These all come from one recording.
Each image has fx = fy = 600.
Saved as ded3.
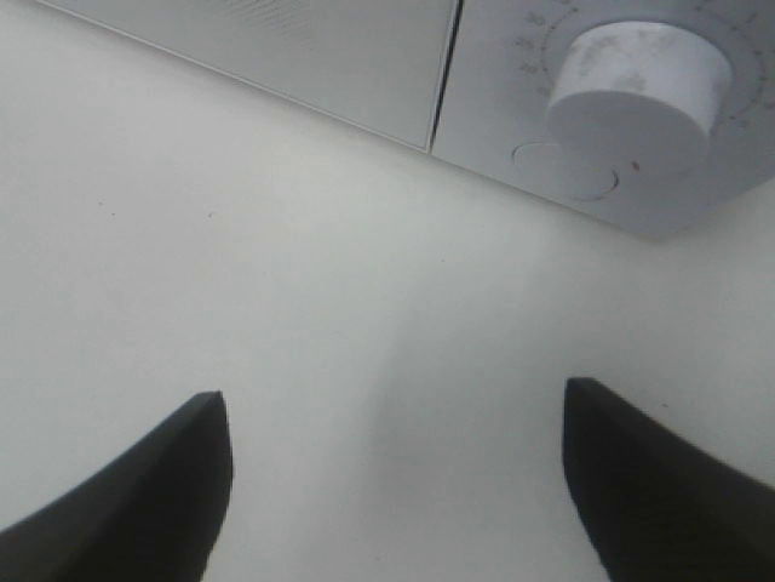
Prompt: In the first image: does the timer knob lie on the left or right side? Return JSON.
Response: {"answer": "right"}

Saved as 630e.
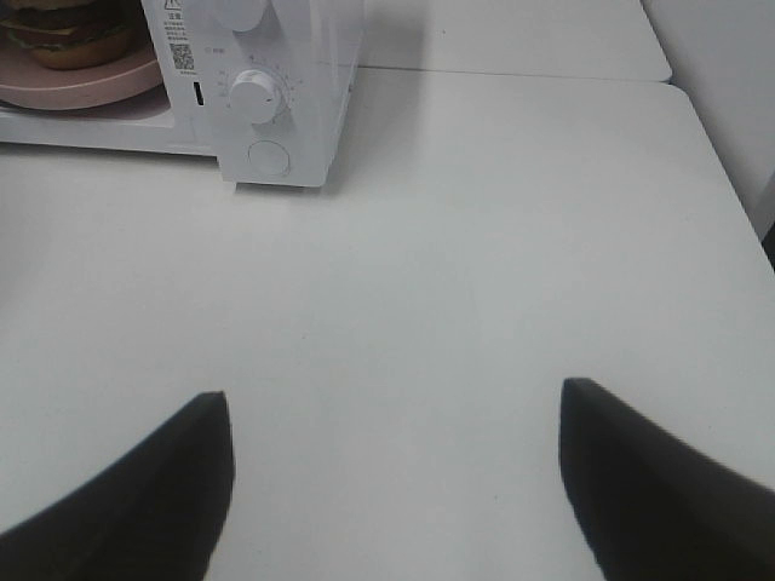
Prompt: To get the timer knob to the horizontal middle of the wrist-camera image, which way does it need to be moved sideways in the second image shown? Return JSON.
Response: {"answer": "right"}

